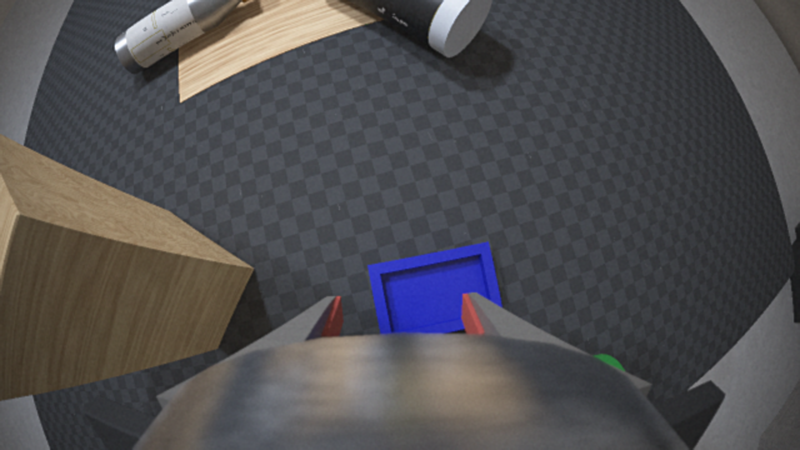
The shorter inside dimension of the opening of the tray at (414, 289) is 3.9 cm.
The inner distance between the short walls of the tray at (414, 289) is 6.7 cm.
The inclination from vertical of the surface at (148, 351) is 0 degrees.
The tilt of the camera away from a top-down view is 11 degrees.
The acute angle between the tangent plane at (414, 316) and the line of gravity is 90 degrees.
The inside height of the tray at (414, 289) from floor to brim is 0.8 cm.
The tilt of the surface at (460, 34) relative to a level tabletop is 90 degrees.
